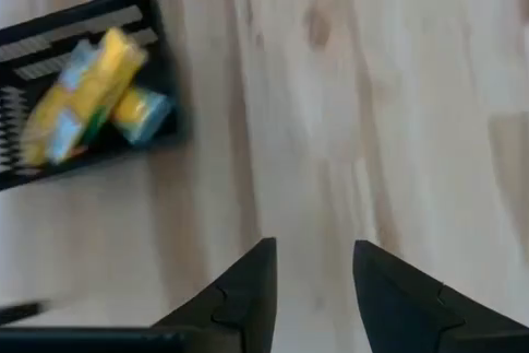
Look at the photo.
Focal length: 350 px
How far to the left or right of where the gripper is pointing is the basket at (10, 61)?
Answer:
219 millimetres to the left.
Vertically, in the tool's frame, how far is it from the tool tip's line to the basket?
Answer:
63 millimetres up.
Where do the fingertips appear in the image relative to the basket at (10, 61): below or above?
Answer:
Below.
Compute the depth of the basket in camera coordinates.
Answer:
267 millimetres.
